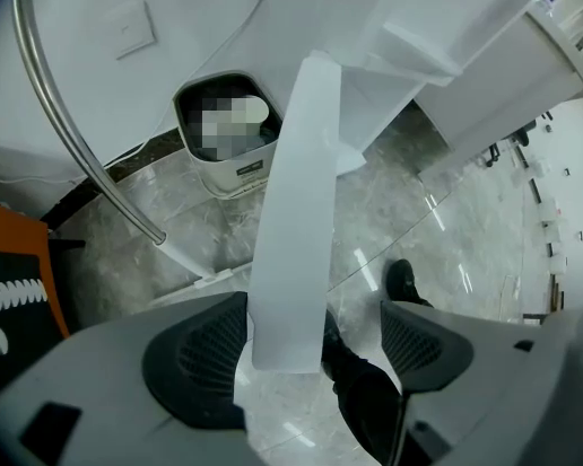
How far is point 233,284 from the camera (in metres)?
0.448

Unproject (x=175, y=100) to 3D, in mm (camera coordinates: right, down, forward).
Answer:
(-263, -280, 280)

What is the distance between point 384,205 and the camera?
22.48 inches

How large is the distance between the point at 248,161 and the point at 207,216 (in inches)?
9.28

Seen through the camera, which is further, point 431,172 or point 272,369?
point 431,172

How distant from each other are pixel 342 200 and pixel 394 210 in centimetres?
22.6

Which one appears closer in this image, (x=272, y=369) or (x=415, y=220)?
(x=272, y=369)

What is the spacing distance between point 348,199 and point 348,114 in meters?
0.275

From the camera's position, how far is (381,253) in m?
0.535

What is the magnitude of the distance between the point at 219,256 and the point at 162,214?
0.708 feet

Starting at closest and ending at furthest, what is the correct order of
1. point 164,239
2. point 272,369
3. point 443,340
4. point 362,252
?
point 443,340 → point 272,369 → point 164,239 → point 362,252

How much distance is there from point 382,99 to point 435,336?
0.496 meters

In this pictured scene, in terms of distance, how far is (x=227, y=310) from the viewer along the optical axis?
7.3cm

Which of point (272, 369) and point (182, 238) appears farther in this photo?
point (182, 238)

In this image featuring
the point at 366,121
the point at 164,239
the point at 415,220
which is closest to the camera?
the point at 164,239

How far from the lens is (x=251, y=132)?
0.330 meters

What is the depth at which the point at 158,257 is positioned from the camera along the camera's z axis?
42.0 centimetres

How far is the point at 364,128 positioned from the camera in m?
0.419

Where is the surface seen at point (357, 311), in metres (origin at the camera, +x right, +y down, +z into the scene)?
(0.202, 0.253, 0.487)

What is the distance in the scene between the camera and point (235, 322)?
3.13 inches

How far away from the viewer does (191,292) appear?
1.363ft

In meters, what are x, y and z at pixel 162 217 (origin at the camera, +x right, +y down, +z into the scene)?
(-0.378, -0.041, 0.444)

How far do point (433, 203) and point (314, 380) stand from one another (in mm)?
857
